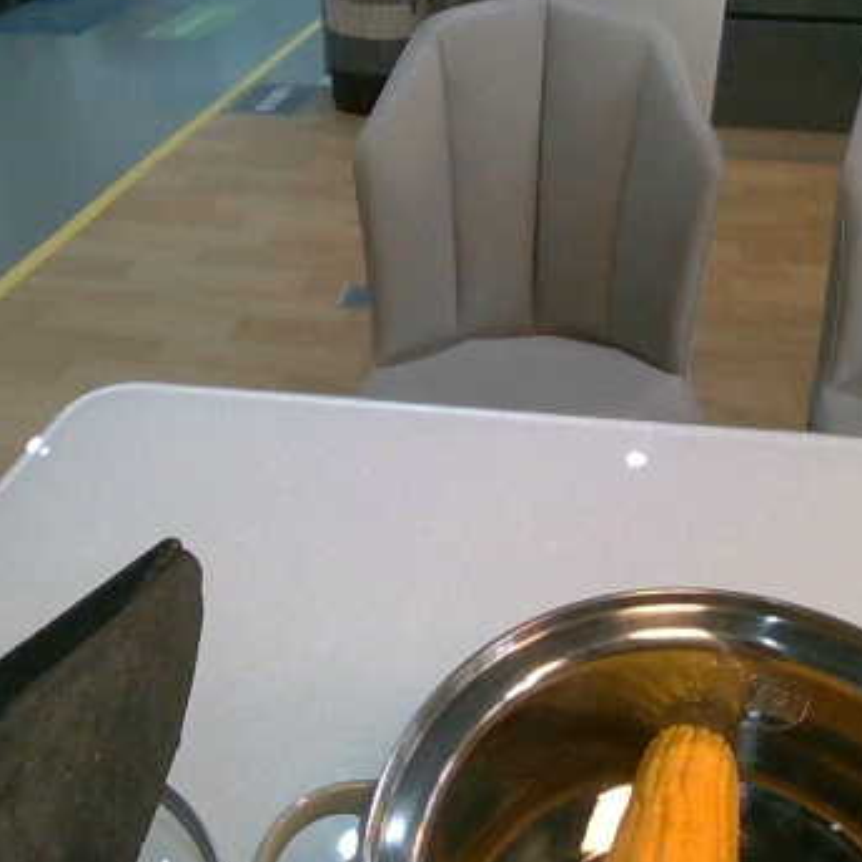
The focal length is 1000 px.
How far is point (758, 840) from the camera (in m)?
0.414
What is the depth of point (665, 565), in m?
0.645
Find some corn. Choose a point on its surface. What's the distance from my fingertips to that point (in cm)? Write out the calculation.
Where the fingertips would meet: pixel (602, 586), depth ≈ 10.2 cm
Corn: pixel (667, 850), depth ≈ 33.2 cm
Forward = object depth − fingertip depth = 33.2 − 10.2 = 23.0 cm
Right of the fingertips ≈ 4.2 cm
Down from the fingertips ≈ 13.7 cm
Straight-line distance = √(forward² + right² + down²) = √(23.0² + 4.2² + 13.7²) = 27.1 cm
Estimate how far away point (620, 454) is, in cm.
74.3
